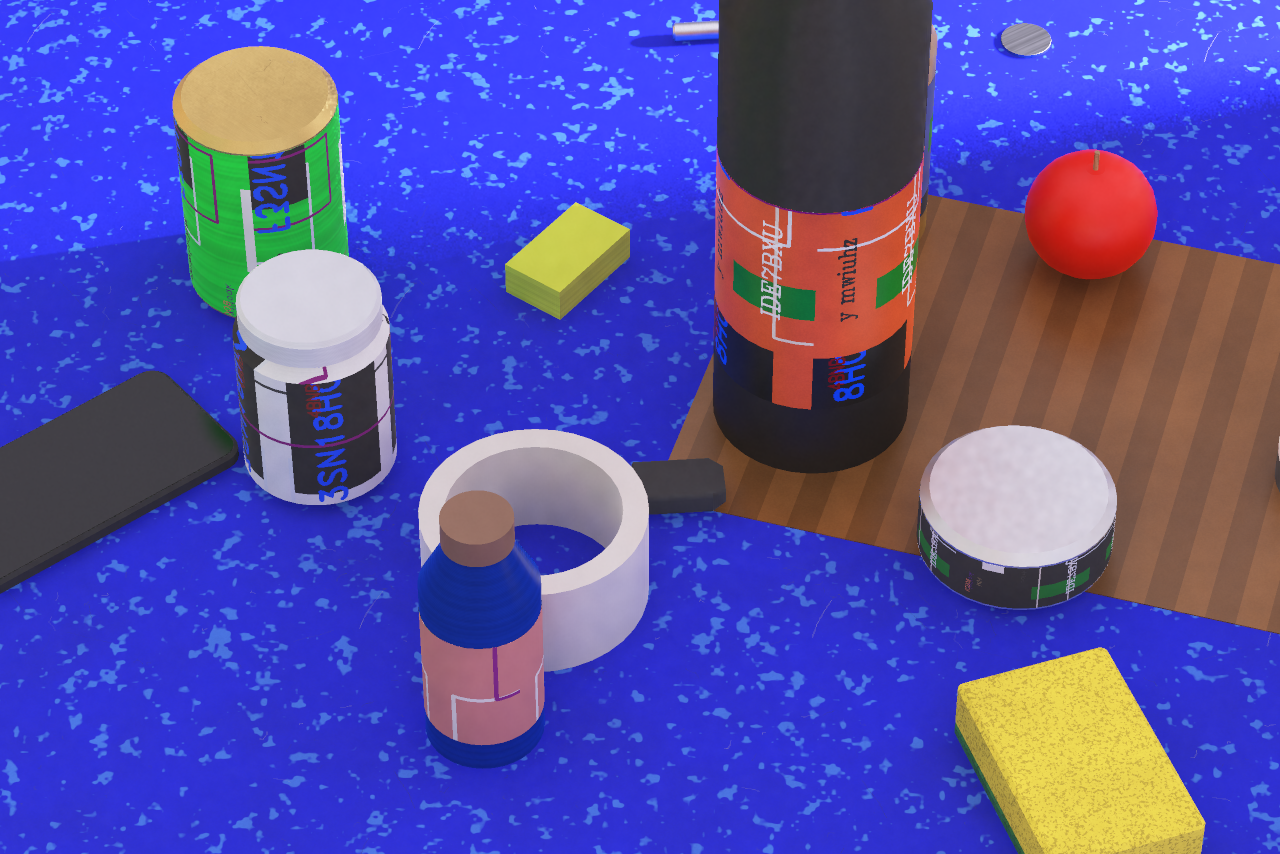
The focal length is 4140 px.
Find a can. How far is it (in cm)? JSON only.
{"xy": [1016, 517], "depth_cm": 176.8}
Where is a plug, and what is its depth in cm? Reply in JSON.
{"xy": [682, 485], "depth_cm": 181.4}
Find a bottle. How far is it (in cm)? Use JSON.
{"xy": [481, 636], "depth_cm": 165.9}
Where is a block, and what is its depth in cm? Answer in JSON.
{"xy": [567, 260], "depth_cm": 191.1}
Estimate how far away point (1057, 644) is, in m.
1.765
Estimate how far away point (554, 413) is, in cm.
186.4
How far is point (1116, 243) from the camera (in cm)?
189.1
